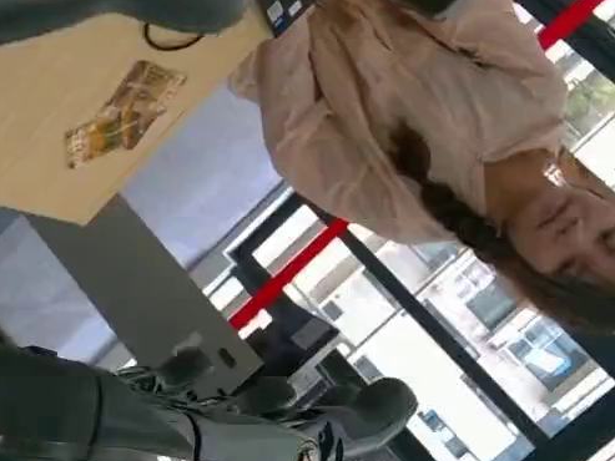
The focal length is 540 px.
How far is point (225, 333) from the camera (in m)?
1.094
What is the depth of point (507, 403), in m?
3.080
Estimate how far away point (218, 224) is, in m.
3.158
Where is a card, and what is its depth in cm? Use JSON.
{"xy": [124, 112], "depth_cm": 53.9}
